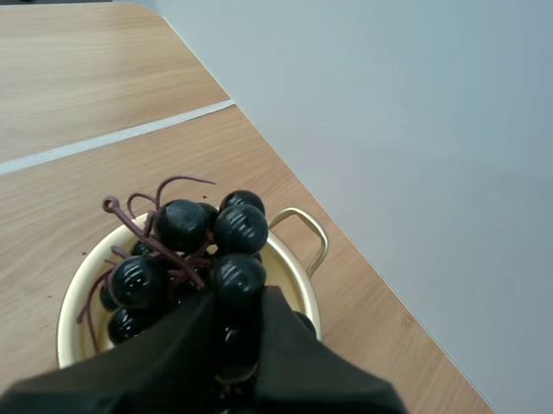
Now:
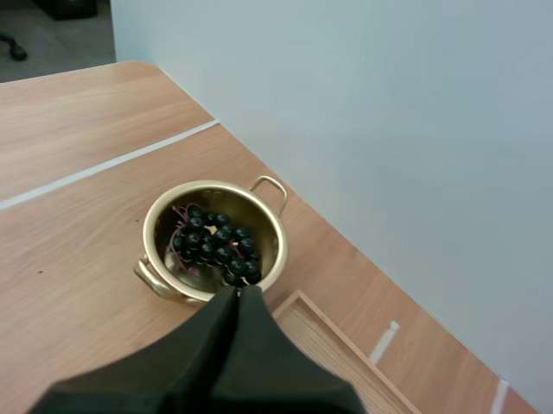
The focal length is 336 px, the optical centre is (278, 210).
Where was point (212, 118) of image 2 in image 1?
[227, 97]
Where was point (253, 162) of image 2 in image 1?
[277, 168]
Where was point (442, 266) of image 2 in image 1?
out of view
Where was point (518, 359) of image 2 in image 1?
out of view
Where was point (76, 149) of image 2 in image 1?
[10, 124]
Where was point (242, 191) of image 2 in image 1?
hidden
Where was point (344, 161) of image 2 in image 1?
[423, 194]
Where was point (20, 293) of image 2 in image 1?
out of view
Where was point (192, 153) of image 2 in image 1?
[189, 147]
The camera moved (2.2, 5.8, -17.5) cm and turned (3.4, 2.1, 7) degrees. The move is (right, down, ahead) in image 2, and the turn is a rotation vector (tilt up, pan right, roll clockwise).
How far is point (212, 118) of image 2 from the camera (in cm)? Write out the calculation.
Same point in image 1: (227, 97)
Lens distortion: small
Without the rotation = (227, 97) rotated by (-3.4, -2.1, -7) degrees = (203, 126)
Parallax in x = 203 - 212 = -9 px, too small to triangulate
Depth by eye ≈ 61.7 cm
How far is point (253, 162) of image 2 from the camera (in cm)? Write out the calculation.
Same point in image 1: (277, 168)
Lens distortion: small
Without the rotation = (277, 168) rotated by (-3.4, -2.1, -7) degrees = (261, 189)
Parallax in y = 189 - 162 = 27 px
Pixels from centre = 189 - 210 = -21 px
Depth = (focal length · move down - pixels from centre · move ahead) / parallax = (336 · 5.8 - (-21) · (-17.5)) / 27 = (1948.8 - 367.5) / 27 = 1581.3 / 27 = 58.6 cm
